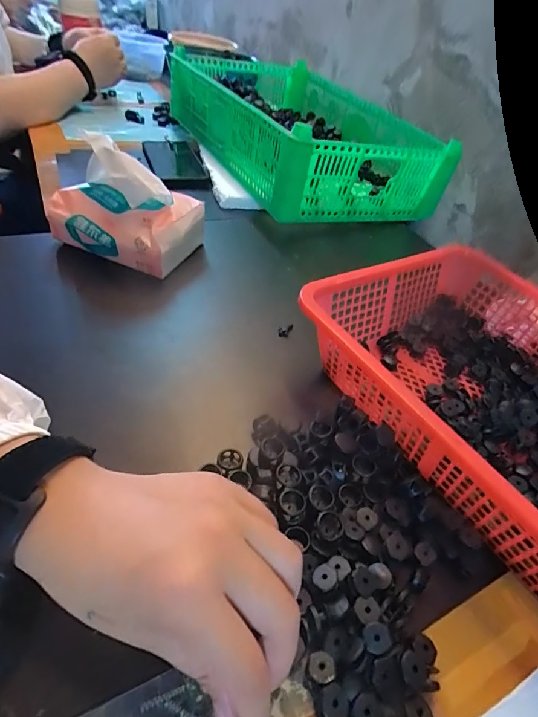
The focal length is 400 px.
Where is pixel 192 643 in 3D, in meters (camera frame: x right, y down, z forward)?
(-0.028, 0.105, 0.145)

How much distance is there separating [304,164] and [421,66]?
1.214 feet

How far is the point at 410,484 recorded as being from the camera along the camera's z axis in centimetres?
25.7

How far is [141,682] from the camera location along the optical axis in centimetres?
18.6

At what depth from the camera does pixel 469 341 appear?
382 mm

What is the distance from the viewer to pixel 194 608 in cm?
14.5

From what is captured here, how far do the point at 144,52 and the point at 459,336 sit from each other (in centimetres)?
112.4

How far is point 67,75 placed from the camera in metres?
0.690

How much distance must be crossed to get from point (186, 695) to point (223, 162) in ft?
2.202

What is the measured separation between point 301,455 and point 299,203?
14.10 inches

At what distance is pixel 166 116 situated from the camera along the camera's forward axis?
802 millimetres

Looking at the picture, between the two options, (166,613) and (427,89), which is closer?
(166,613)

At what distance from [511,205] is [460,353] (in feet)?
1.110

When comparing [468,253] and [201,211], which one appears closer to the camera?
[468,253]

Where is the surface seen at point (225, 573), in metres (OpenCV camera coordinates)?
(-0.017, 0.085, 0.157)

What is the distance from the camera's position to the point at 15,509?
169mm

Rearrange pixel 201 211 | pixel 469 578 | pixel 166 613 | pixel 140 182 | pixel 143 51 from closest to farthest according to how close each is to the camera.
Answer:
pixel 166 613 → pixel 469 578 → pixel 140 182 → pixel 201 211 → pixel 143 51

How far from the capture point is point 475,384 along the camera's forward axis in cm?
35.7

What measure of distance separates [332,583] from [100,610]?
0.377 ft

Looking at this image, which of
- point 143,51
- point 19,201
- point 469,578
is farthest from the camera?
point 143,51

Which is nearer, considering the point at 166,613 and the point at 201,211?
the point at 166,613

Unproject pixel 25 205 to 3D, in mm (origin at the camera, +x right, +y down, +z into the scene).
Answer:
(-500, -315, 813)

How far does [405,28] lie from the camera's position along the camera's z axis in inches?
26.58
